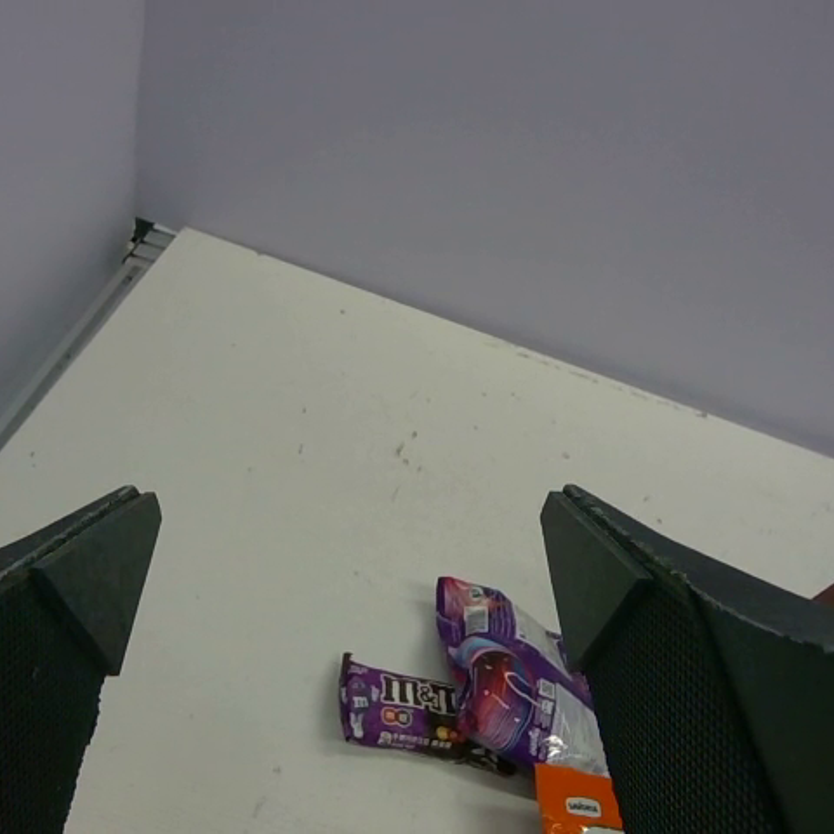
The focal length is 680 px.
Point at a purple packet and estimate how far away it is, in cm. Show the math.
Position in the image: (393, 711)
Edges: (420, 754), (435, 682)
Apparent size = sqrt((435 - 420)^2 + (754 - 682)^2) = 74 px
True size: about 4.7 cm
Distance = focal length * true size / apparent size = 680 * 4.7 / 74 = 43.2 cm
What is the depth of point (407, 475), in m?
0.613
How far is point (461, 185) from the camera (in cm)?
70.1
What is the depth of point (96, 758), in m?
0.391
